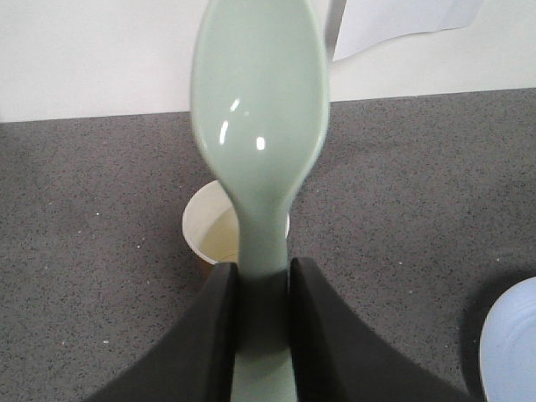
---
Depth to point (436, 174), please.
I'd estimate 54.9 centimeters.
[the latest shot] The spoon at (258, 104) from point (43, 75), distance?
Approximately 49.2 centimeters.
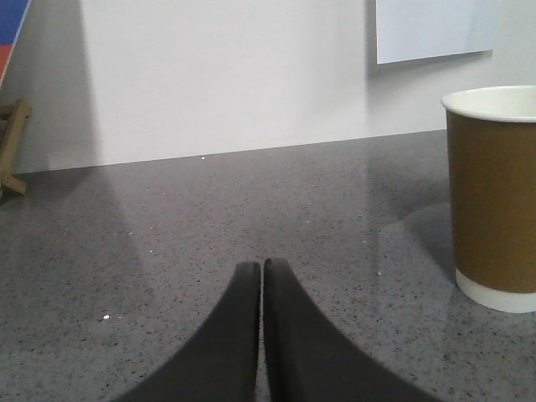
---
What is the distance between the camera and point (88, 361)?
It's roughly 23.7 centimeters from the lens.
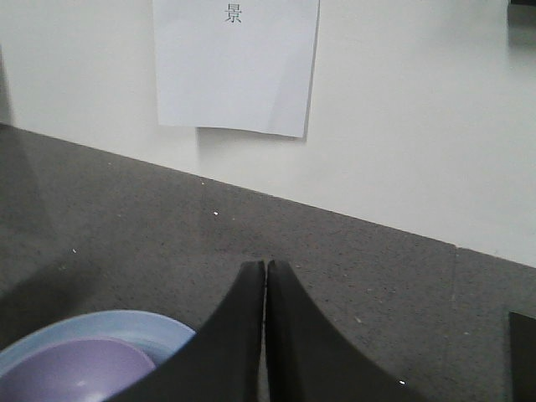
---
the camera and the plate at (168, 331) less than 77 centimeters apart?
Yes.
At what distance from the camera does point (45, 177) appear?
Close to 67.7 centimeters.
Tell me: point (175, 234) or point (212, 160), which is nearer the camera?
Point (175, 234) is closer to the camera.
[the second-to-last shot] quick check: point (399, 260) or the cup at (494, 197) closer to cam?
The cup at (494, 197) is nearer the lens.
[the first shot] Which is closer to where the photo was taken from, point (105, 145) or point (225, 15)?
Point (225, 15), I think.
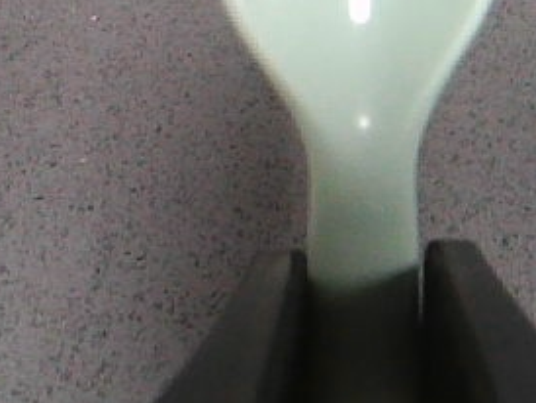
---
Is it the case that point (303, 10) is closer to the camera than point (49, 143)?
Yes.
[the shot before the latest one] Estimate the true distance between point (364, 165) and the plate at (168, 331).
33.0 centimeters or so.
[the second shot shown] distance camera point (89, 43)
Roughly 60.7 centimeters.
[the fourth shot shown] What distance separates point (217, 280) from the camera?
Roughly 46.5 centimeters from the viewpoint.
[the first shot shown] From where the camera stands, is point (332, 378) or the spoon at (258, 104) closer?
point (332, 378)
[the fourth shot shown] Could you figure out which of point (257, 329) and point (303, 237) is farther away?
Point (303, 237) is deeper.
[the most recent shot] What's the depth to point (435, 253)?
About 11.6 centimeters.
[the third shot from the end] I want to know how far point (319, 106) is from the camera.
The camera is 63.4 centimeters from point (319, 106).
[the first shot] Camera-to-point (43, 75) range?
Close to 51.8 centimeters.
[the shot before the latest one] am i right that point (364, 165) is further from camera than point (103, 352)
Yes.
